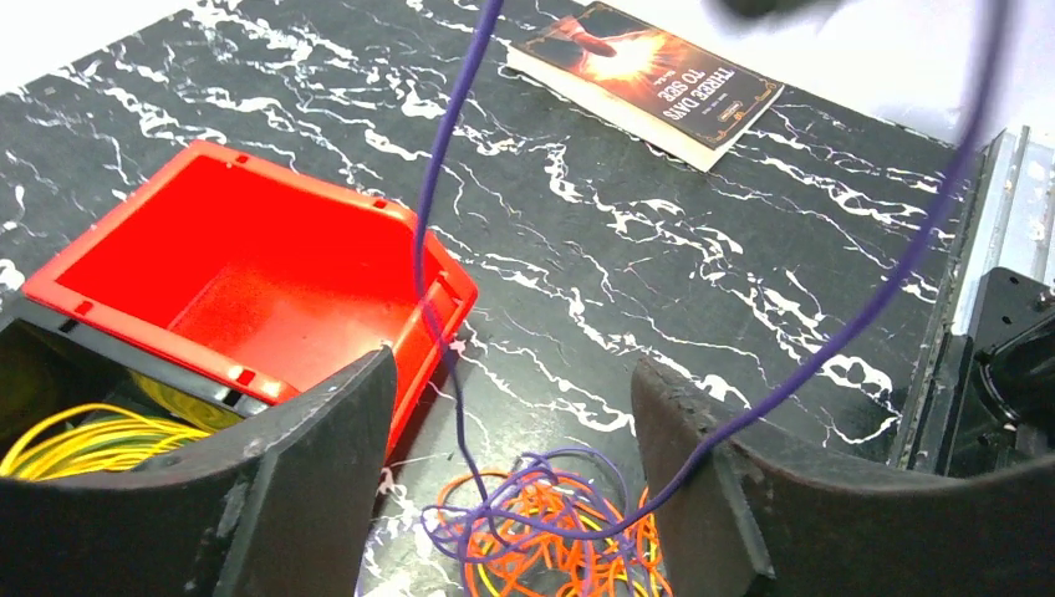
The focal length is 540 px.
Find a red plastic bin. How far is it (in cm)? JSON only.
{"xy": [239, 270], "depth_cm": 34.8}
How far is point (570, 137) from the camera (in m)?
0.44
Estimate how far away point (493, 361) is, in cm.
32.6
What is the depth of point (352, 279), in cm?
33.9
